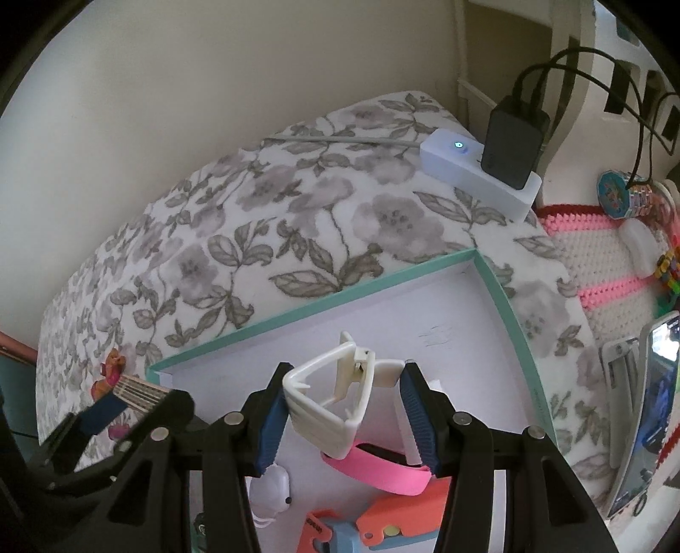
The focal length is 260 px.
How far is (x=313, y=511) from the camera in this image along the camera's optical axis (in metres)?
0.134

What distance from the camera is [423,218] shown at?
20.9cm

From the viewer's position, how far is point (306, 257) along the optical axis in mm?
221

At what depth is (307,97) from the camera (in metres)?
0.311

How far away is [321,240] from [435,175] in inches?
4.98

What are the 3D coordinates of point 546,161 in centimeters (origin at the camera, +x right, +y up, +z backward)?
(18.4, 12.6, -16.0)

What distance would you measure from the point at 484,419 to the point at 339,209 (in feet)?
0.682

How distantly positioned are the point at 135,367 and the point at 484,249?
0.382m

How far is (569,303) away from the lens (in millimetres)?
154

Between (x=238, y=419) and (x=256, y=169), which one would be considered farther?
(x=256, y=169)

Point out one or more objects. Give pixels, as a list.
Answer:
- clip (335, 400)
- tray (322, 297)

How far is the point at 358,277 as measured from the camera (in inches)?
8.01

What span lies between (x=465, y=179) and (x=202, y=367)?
0.287 m

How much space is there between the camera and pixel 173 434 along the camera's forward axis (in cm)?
6.5

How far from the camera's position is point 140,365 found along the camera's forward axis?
0.750ft

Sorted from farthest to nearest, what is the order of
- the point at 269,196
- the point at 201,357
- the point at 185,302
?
the point at 269,196, the point at 185,302, the point at 201,357

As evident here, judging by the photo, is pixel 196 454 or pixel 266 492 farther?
pixel 266 492

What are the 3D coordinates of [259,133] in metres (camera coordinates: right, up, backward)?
(-0.137, 0.270, -0.345)
